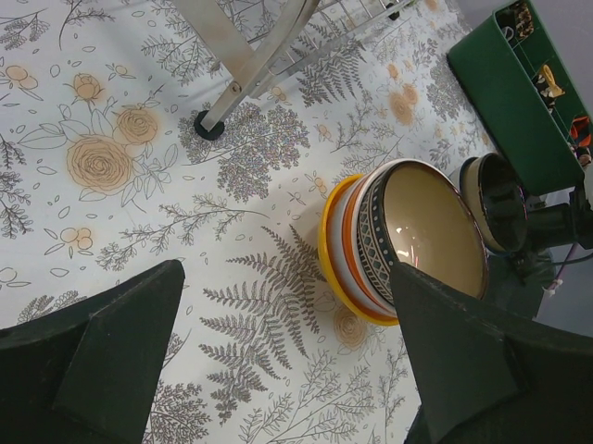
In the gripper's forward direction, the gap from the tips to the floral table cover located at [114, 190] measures 3 inches.
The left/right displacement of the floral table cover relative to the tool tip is 5 inches to the left.
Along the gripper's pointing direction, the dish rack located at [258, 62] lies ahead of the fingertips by 5 inches.
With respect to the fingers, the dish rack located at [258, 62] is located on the left.
